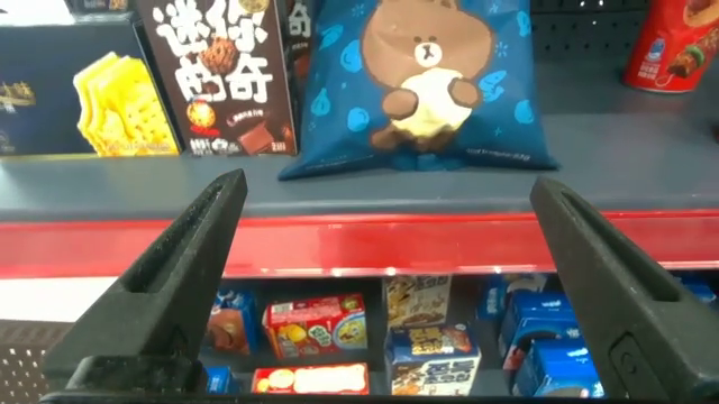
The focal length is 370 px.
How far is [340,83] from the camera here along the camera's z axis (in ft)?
0.779

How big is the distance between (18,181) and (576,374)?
0.587 metres

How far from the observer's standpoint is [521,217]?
240 mm

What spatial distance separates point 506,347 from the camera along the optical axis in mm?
546

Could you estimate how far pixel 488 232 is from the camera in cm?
24.2

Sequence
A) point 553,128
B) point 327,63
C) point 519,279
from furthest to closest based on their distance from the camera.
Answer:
point 519,279 → point 553,128 → point 327,63

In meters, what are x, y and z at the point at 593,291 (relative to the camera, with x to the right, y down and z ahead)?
(0.058, 0.021, 0.092)

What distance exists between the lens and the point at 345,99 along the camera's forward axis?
23.6 centimetres

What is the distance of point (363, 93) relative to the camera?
0.233 metres

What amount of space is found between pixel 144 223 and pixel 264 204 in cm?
8.3

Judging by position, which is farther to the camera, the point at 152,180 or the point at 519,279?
the point at 519,279

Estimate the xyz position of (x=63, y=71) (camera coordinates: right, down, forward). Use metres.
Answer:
(-0.212, -0.096, 0.260)

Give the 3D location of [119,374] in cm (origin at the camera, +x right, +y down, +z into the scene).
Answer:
(-4.1, 2.8, 6.1)

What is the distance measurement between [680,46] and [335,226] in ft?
1.240

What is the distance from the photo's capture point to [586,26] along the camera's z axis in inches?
17.53

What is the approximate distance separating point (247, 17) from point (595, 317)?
0.796ft

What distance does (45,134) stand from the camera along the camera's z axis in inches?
11.42

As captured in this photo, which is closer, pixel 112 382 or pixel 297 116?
pixel 112 382

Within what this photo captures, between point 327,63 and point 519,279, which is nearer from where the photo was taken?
point 327,63

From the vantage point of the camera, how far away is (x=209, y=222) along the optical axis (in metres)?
0.098

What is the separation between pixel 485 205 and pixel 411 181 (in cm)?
5.3

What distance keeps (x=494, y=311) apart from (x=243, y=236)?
47.9cm

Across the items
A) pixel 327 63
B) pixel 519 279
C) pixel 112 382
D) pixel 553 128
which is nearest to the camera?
pixel 112 382
